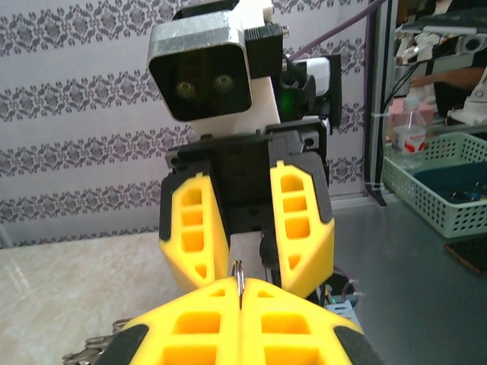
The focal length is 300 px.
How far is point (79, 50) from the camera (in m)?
0.62
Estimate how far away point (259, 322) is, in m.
0.07
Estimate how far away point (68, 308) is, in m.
0.55
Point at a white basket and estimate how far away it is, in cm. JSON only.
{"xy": [452, 148], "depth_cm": 82.5}
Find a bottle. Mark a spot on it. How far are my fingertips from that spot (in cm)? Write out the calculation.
Where the fingertips would meet: pixel (241, 294), depth ≈ 9.4 cm
Bottle: pixel (409, 129), depth ≈ 67.0 cm
Forward = object depth − fingertip depth = 67.0 − 9.4 = 57.6 cm
Right of the fingertips ≈ 38.6 cm
Down from the fingertips ≈ -15.9 cm
Straight-line distance = √(forward² + right² + down²) = √(57.6² + 38.6² + (-15.9)²) = 71.1 cm
